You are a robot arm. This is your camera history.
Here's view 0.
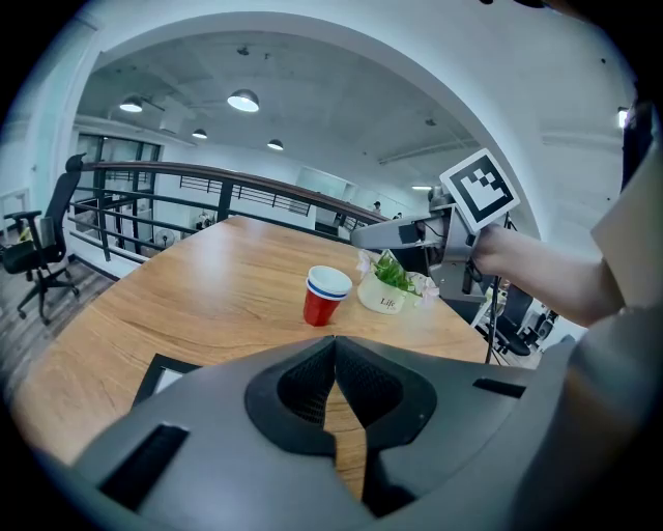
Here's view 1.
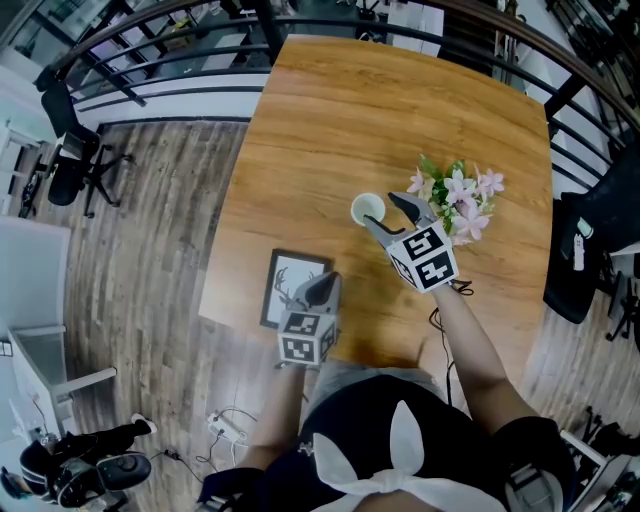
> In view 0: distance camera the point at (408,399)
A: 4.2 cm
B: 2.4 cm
A
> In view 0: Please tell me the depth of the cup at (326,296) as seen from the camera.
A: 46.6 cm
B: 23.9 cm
B
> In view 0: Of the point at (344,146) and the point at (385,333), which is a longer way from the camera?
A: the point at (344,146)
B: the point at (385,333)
A
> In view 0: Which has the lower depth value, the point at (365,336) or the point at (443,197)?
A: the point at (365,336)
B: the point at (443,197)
B
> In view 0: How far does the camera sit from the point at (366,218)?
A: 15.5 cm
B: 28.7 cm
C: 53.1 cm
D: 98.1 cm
D
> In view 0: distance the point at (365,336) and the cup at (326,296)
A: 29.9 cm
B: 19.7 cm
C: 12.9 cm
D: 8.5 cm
C
